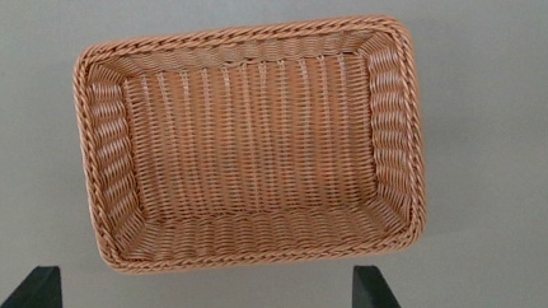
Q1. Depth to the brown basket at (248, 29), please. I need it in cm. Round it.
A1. 49 centimetres.

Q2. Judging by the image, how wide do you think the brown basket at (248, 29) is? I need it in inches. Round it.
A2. 9 inches.

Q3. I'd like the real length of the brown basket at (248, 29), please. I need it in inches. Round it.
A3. 13 inches.

